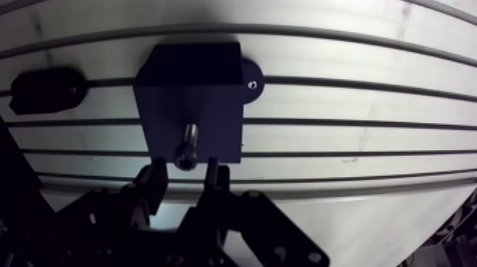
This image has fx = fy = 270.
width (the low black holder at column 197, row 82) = 7.3 centimeters.
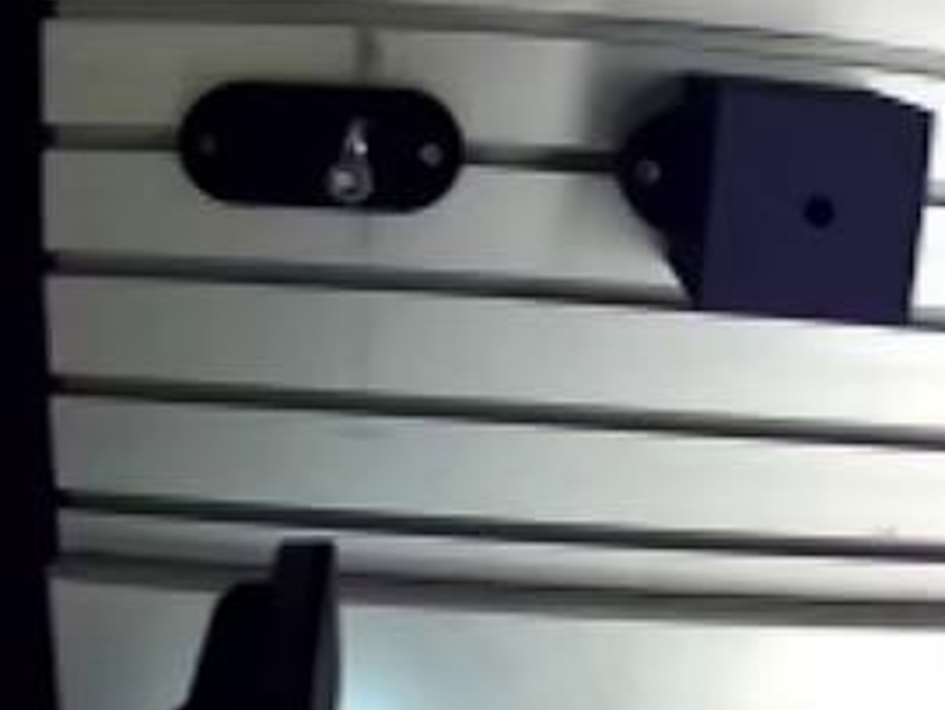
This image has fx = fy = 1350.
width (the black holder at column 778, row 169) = 7.5 centimeters.
